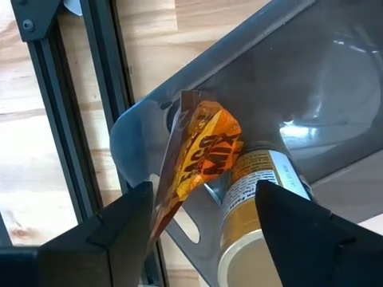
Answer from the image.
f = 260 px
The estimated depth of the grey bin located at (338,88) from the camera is 18.9 centimeters.
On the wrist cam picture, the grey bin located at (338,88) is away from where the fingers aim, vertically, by 3.1 centimeters up.
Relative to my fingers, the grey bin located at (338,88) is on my right.
